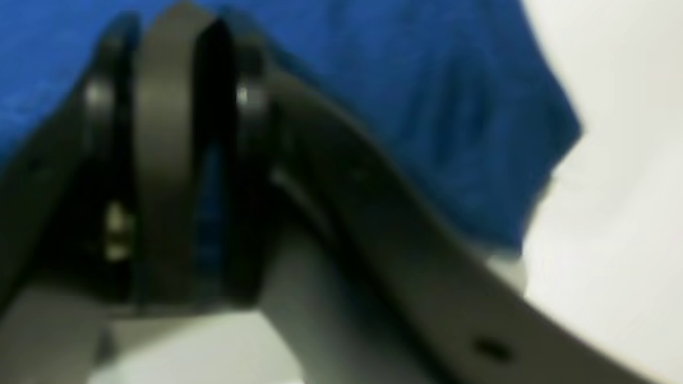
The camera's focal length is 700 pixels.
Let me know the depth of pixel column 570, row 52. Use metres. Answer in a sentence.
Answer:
From the viewpoint of this photo, pixel column 570, row 52 is 0.241 m away.
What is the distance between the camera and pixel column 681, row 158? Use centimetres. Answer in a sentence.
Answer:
Pixel column 681, row 158 appears at a camera distance of 22.8 cm.
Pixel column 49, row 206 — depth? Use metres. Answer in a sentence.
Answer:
Pixel column 49, row 206 is at a depth of 0.075 m.
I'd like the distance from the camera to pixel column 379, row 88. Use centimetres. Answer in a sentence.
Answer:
The z-distance from the camera to pixel column 379, row 88 is 24.6 cm.
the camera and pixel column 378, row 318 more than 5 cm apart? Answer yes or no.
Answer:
yes
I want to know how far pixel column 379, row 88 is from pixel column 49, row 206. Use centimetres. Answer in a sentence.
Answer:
The distance of pixel column 379, row 88 from pixel column 49, row 206 is about 18.1 cm.
